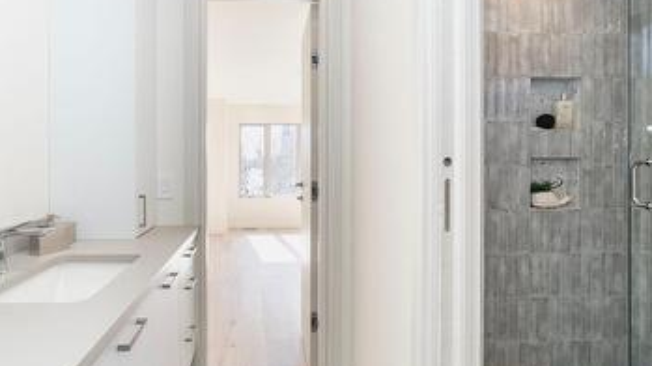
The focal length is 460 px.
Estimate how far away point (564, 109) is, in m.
2.578
